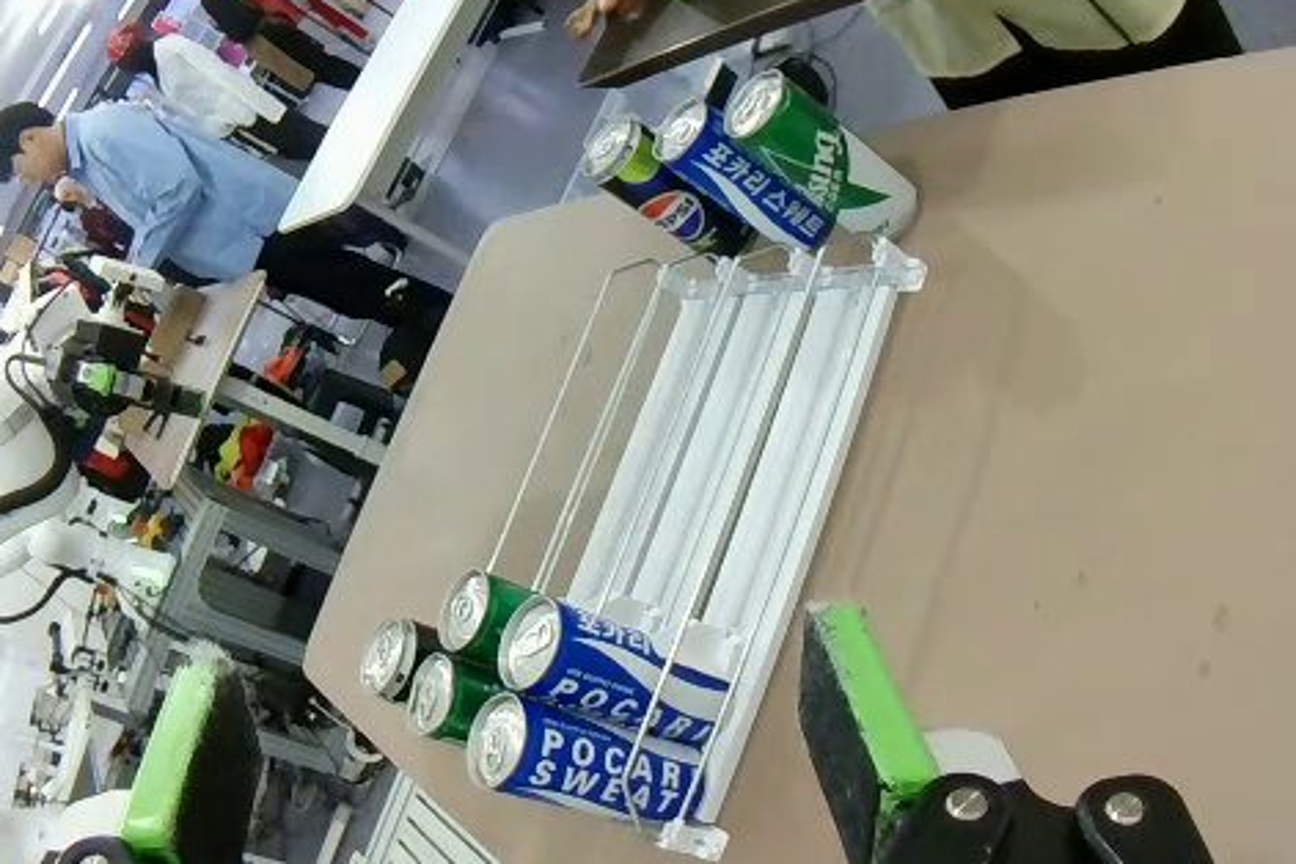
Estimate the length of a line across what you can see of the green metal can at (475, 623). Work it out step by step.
Actual size ≈ 4.8 cm
Opposite edges: (461, 653), (497, 579)
Apparent size = √((497 − 461)² + (653 − 579)²) = 82 px
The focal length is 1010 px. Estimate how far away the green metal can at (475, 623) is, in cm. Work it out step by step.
Distance from the camera = focal length × actual size ÷ apparent size = 1010 × 4.8 ÷ 82 = 59.1 cm
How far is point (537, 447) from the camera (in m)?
0.890
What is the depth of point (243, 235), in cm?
258.9
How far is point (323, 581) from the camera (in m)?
2.913
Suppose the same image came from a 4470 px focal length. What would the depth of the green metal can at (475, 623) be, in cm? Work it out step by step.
Distance from the camera = focal length × actual size ÷ apparent size = 4470 × 4.8 ÷ 82 = 261.7 cm
